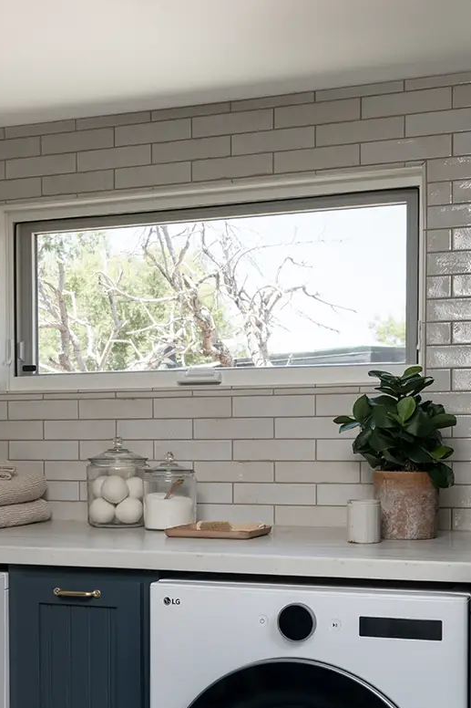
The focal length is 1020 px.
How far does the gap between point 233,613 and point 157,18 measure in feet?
4.70

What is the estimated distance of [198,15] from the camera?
2.56 meters

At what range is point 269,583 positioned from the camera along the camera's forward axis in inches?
86.2

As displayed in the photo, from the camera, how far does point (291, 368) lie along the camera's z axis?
3069 millimetres

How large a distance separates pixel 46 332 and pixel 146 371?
0.41m

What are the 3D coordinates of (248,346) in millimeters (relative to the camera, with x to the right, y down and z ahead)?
(38, -20, 3161)

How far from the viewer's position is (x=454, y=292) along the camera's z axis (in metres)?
2.88

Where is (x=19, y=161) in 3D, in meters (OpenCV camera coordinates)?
(-0.70, -0.61, 3.38)

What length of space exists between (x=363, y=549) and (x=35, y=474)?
1274mm

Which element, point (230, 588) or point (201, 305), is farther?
point (201, 305)

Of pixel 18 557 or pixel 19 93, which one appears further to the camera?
pixel 19 93

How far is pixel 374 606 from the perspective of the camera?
2.02 metres

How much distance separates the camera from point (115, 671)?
2269mm

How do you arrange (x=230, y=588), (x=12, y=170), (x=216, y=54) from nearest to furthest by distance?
(x=230, y=588) < (x=216, y=54) < (x=12, y=170)

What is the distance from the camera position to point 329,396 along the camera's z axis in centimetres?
296

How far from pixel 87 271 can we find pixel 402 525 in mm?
1426

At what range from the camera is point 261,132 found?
10.2 ft

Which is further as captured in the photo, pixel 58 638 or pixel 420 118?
pixel 420 118

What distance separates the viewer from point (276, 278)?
3164 mm

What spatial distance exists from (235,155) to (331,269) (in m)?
0.44

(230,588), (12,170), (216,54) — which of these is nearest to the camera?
(230,588)

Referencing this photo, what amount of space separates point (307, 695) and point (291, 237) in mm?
1536

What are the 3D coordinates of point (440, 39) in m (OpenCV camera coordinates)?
(0.52, -0.79, 2.75)
